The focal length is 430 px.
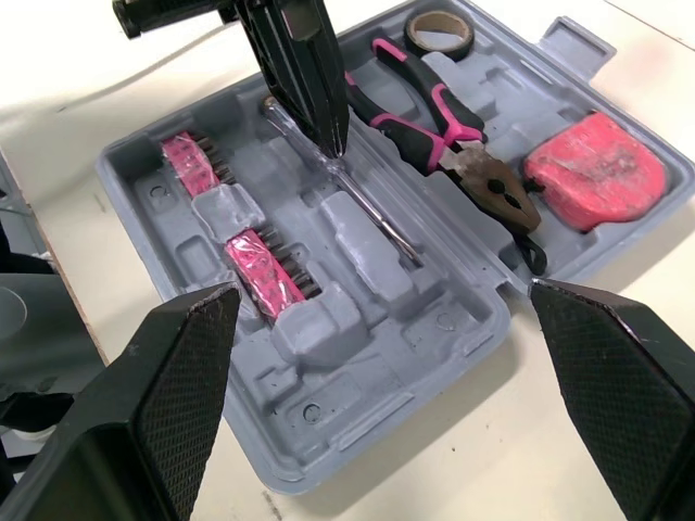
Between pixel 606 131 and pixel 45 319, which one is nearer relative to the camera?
pixel 606 131

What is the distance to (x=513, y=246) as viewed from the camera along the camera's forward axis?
0.650 ft

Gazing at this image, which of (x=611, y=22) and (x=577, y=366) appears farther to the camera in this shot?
(x=611, y=22)

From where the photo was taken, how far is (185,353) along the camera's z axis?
69 millimetres

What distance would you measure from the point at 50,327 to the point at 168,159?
185mm

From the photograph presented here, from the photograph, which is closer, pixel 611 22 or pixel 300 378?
pixel 300 378

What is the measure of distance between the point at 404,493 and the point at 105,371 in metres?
0.139

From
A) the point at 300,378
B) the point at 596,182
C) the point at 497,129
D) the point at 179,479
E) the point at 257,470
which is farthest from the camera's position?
the point at 497,129

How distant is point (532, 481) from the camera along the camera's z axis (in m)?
0.166

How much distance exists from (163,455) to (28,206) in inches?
9.37

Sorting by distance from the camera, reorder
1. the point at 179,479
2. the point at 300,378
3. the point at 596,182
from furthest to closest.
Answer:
the point at 596,182
the point at 300,378
the point at 179,479

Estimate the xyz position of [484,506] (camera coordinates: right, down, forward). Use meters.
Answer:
(0.052, 0.095, 0.162)

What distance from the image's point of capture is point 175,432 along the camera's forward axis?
65 mm

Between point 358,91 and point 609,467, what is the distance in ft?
0.714

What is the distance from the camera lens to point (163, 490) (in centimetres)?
6.2

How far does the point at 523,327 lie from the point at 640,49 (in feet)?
0.740

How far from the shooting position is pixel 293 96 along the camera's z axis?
0.181 metres

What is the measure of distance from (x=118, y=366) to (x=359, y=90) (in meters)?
0.216

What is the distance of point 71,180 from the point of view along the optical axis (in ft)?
0.791

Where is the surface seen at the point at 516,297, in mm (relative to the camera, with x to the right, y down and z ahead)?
(75, 16, 189)

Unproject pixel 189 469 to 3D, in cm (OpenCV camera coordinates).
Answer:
(-2.7, 3.5, 7.1)

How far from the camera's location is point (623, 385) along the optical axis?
0.068 m

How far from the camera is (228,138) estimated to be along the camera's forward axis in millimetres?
243
